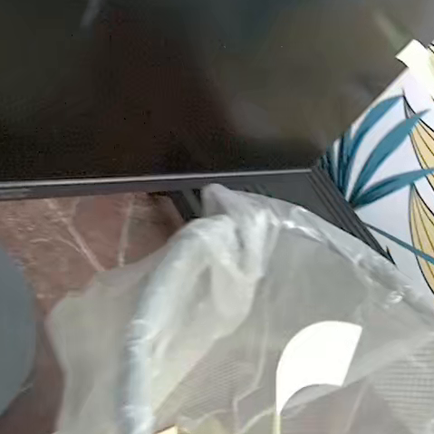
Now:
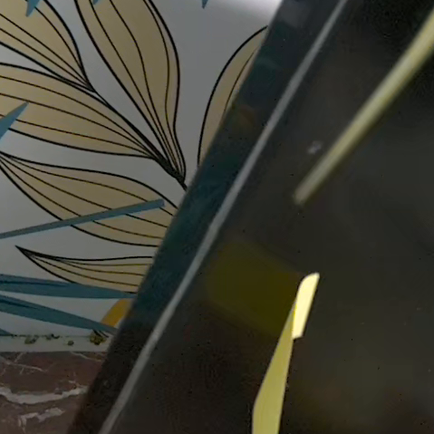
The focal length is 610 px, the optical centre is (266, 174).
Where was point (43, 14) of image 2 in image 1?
out of view
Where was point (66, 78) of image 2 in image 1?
out of view
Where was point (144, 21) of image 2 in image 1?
out of view
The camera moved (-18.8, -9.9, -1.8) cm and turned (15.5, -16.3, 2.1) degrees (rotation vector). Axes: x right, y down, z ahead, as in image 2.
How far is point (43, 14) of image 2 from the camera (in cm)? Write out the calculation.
Match in image 1: out of view, so can't triangulate
Depth ~ 43.3 cm
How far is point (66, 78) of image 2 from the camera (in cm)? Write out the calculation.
Match in image 1: out of view, so can't triangulate
Depth ~ 46.5 cm
